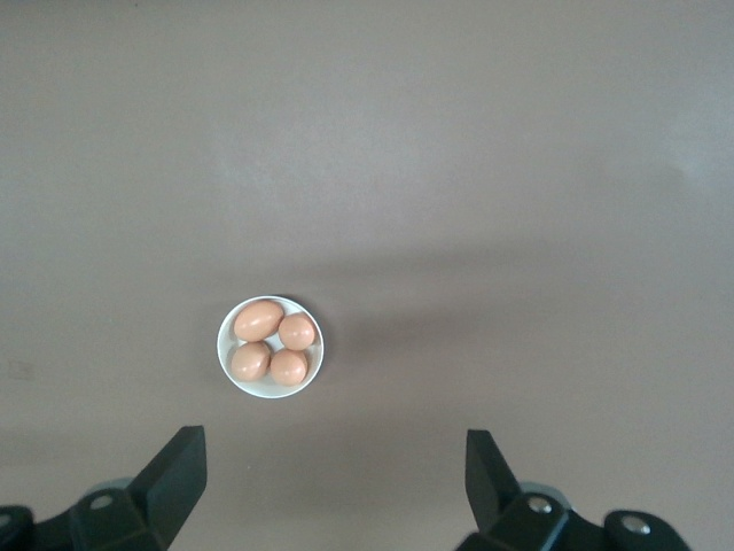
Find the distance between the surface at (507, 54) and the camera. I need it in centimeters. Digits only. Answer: 50.3
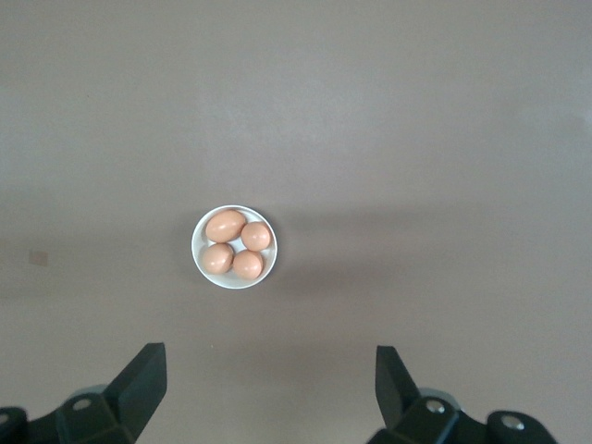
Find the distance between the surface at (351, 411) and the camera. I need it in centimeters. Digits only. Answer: 57.6
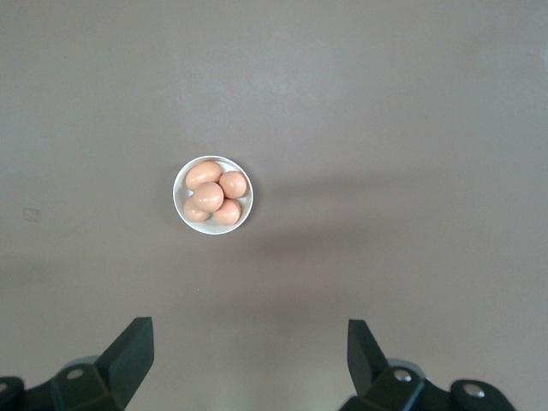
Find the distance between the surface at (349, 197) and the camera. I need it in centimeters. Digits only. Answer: 53.5
